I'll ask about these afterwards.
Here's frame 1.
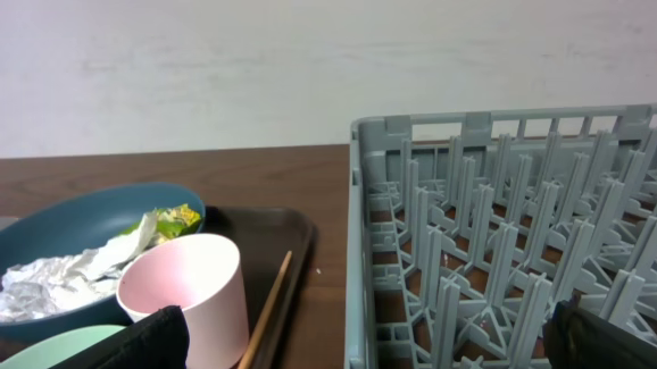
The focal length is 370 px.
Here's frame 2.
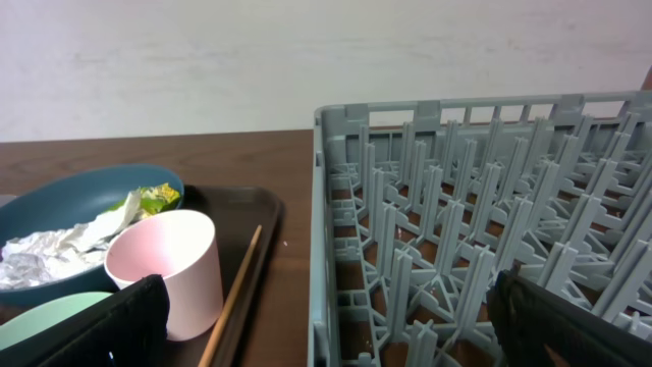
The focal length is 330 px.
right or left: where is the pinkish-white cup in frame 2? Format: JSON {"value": "left"}
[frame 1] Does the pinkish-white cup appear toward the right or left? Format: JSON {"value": "left"}
